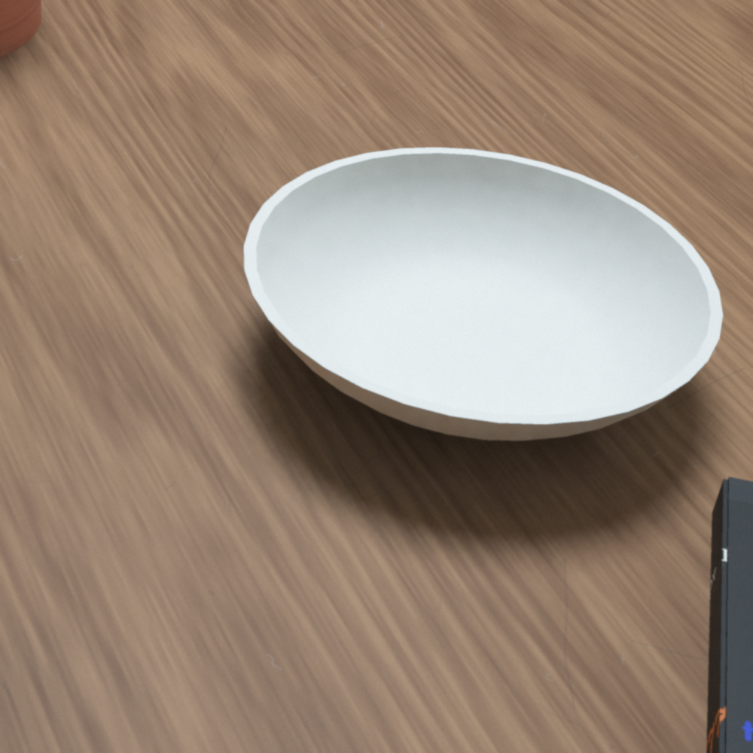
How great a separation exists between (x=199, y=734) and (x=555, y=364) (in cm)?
14.6

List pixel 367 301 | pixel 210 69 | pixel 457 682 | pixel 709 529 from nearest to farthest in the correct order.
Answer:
pixel 457 682
pixel 709 529
pixel 367 301
pixel 210 69

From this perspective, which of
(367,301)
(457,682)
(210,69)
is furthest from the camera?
(210,69)

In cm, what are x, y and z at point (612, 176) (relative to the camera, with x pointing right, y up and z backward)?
(7.5, 6.3, -47.5)

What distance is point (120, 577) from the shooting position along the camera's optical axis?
0.317 metres

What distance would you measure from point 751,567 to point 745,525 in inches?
0.52

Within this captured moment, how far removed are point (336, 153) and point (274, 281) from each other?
102 millimetres

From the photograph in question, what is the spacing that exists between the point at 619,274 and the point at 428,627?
0.438 ft

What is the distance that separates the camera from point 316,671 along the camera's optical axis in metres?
0.303

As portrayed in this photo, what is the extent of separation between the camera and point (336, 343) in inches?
14.96

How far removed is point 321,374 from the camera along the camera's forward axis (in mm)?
347

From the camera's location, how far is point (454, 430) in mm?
338

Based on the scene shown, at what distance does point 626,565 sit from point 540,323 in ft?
0.281

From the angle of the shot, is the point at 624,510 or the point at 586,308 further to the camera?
the point at 586,308

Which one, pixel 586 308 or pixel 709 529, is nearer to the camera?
pixel 709 529

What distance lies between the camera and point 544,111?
1.656 feet

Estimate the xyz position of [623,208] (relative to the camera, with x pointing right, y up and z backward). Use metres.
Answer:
(0.067, 0.046, -0.411)

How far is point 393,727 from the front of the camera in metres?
0.294

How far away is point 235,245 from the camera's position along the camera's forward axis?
42.0 cm

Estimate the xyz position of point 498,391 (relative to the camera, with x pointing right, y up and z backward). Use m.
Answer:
(0.031, -0.004, -0.375)

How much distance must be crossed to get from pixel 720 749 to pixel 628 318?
0.465 feet

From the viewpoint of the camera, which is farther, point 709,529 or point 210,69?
point 210,69

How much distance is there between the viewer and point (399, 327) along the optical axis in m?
0.392
